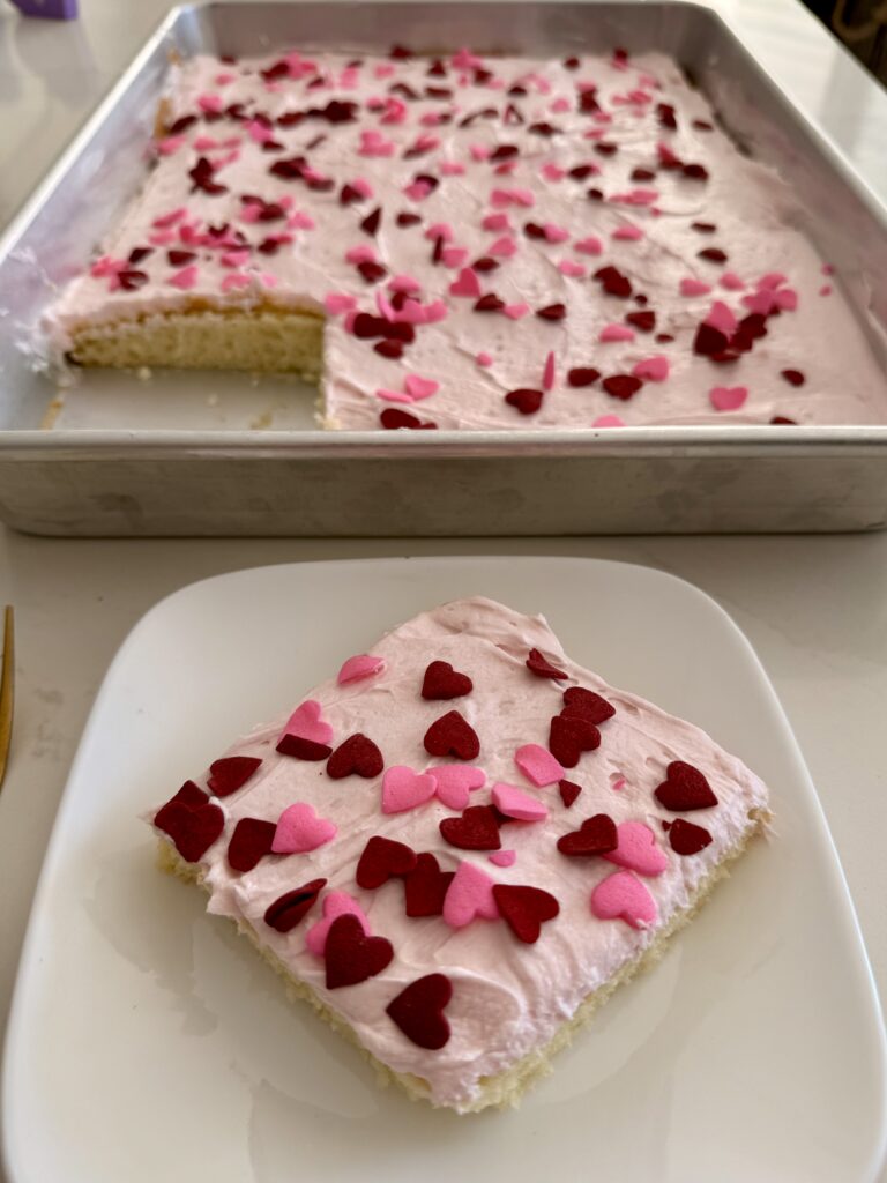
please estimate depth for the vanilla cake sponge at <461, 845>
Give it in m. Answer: around 0.230 meters
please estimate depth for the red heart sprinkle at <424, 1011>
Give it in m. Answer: around 0.212 meters
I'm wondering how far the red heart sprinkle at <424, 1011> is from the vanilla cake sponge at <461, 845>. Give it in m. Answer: around 0.029 meters
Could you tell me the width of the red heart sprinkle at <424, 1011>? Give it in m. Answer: around 0.011 meters
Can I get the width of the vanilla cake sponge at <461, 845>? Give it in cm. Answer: around 8.3 centimeters
